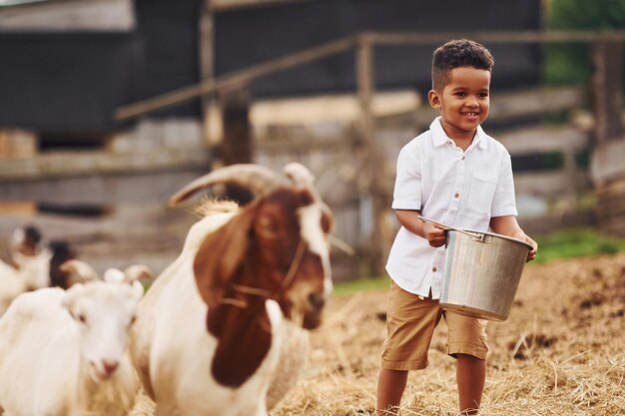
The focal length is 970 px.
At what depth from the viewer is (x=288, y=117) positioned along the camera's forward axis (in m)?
16.6

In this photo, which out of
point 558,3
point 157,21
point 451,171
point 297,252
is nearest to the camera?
point 297,252

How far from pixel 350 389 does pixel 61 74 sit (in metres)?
11.1

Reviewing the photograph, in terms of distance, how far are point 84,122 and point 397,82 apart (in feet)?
17.6

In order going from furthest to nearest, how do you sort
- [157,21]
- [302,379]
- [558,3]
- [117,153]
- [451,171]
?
[558,3]
[157,21]
[117,153]
[302,379]
[451,171]

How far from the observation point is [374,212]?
423 inches

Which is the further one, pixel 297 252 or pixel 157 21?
pixel 157 21

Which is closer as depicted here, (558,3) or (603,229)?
(603,229)

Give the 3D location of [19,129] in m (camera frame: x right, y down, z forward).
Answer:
(-4.53, -1.22, 14.97)

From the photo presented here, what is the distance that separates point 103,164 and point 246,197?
1926mm

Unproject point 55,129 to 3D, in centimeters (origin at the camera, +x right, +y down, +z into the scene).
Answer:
(-406, -124, 1528)

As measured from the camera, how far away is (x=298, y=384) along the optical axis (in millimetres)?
5824

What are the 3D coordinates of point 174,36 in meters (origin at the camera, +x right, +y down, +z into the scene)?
(-2.33, -2.89, 16.30)

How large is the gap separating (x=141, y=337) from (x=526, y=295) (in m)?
4.71

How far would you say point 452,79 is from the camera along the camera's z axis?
14.2ft

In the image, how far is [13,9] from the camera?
49.1 ft

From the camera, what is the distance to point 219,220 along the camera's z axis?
14.8 feet

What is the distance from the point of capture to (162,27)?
16.2m

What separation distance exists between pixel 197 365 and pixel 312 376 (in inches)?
100

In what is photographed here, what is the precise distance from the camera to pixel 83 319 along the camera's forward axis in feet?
13.9

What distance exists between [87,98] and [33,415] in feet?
37.2

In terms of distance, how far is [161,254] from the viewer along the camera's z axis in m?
11.0

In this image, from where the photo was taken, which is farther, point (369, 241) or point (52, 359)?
point (369, 241)
